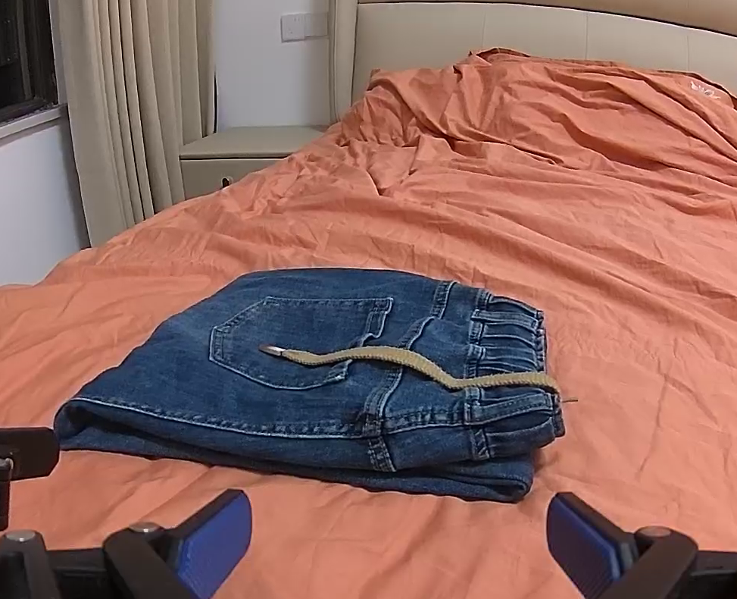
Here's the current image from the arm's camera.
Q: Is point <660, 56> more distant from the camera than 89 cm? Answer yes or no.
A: Yes
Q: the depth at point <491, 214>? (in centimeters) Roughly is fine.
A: Looks like 75 cm.
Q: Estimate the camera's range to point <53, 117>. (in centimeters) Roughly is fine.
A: It's 127 cm away.
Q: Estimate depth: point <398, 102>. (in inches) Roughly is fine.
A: 48 in, roughly.
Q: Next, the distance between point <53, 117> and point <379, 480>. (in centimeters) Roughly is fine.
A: 139 cm or so.
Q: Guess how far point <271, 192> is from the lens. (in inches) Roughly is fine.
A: I'd estimate 34 in.
